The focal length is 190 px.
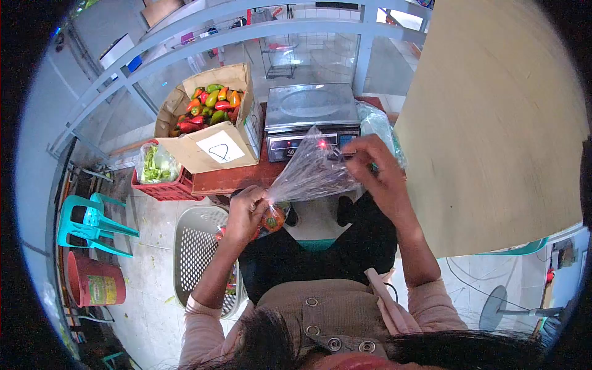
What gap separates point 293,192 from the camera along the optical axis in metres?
0.402

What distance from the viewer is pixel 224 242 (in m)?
0.319

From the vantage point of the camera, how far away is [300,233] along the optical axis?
1.021m

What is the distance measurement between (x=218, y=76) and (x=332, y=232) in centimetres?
92.6

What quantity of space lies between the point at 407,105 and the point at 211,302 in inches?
31.83

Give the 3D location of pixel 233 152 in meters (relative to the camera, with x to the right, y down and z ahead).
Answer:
(-0.237, -0.098, 0.595)

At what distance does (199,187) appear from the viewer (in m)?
0.688

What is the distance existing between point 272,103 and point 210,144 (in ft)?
0.969

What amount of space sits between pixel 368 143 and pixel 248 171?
1.796 feet

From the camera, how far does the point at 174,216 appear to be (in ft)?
3.610

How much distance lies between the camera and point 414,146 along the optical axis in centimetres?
57.4

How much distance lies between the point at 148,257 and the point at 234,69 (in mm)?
1367

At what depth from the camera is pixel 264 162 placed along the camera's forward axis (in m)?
0.715

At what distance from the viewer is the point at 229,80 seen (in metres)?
0.661

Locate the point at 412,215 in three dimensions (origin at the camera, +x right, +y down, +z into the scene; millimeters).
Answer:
(156, 50, 239)

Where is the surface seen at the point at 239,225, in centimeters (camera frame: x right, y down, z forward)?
(-11.6, 7.9, 32.2)

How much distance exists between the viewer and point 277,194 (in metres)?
0.391

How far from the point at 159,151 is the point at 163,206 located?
56.9 centimetres
